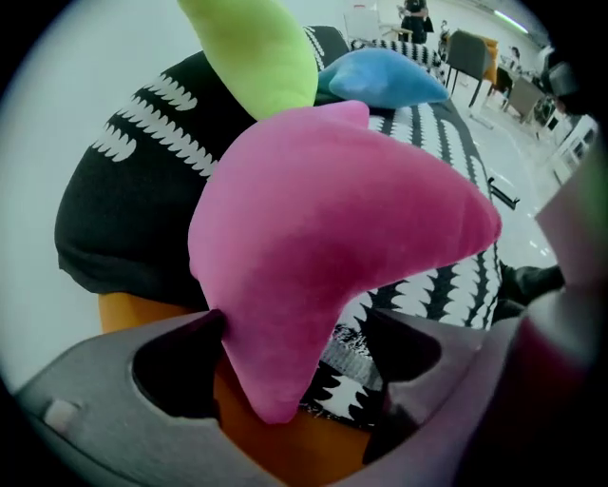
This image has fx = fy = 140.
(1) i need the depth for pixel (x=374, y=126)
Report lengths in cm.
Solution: It's about 23.3cm away.
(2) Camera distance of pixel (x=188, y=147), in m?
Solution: The depth is 0.190m.
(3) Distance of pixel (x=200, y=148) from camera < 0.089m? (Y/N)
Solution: N
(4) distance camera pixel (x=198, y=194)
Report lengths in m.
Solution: I'd estimate 0.221m.
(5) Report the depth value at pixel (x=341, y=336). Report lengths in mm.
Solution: Roughly 139mm.
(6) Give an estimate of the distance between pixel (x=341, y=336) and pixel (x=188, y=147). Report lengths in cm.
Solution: Roughly 37.0cm.
